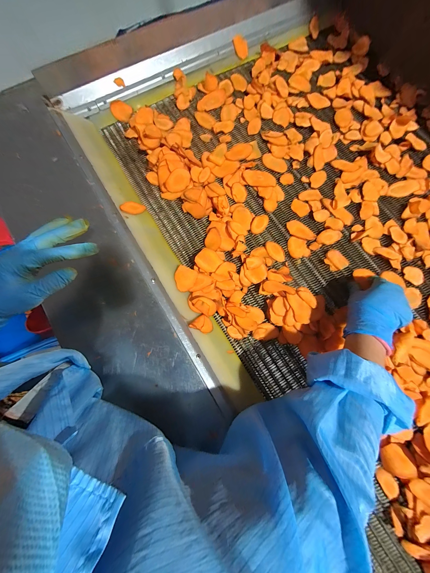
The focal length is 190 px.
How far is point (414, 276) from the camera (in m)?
0.399
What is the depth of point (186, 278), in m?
0.368
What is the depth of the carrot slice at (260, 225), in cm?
42.3
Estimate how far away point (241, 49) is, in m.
0.506
